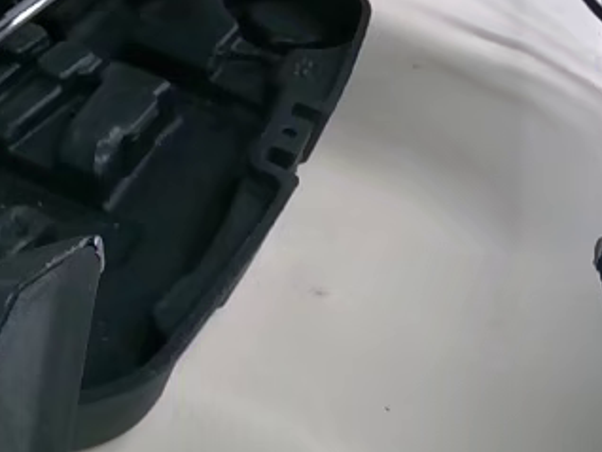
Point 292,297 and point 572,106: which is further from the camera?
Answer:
point 572,106
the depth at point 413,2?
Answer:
about 373 mm
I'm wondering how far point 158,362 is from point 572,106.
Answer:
about 248 mm
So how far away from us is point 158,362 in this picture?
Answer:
about 165 mm
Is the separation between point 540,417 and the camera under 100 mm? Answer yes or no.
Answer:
no
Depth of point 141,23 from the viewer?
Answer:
about 262 mm
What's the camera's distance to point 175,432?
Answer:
about 177 mm
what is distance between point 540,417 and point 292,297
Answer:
about 78 mm
